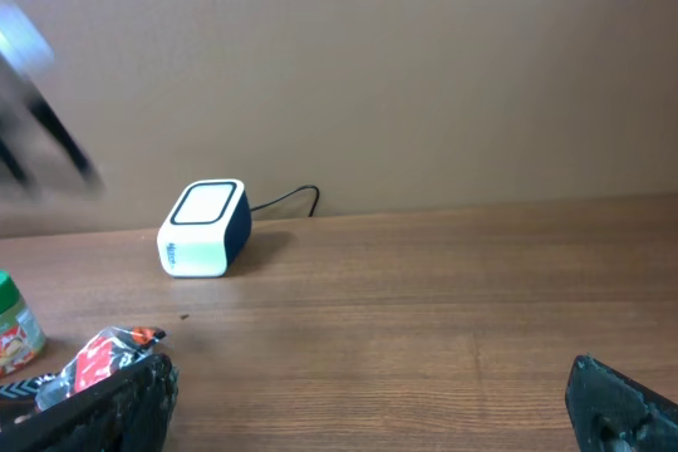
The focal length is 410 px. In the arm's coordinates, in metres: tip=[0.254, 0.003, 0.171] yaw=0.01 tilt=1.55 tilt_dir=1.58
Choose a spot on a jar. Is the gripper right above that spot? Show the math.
Jar: at (8, 334)
Spot straight below the gripper: below the image
Offset right in the image ≈ -0.350 m
Offset up in the image ≈ 0.218 m
Image right, in the arm's axes = (cos(yaw), sin(yaw)) = (cos(0.01), sin(0.01)) = (1.000, 0.010)
Image up, in the arm's axes = (-sin(yaw), cos(yaw)) = (-0.010, 1.000)
Move = offset right × image right + offset up × image up = -0.350 × (1.000, 0.010) + 0.218 × (-0.010, 1.000) = (-0.352, 0.214) m
Target = tip + move = (0.254, 0.003) + (-0.352, 0.214) = (-0.098, 0.217) m
Length of the move = √((-0.352)² + 0.214²) = 0.412 m
Lined up (within 0.02 m)? 0.412 ≥ 0.02, so no
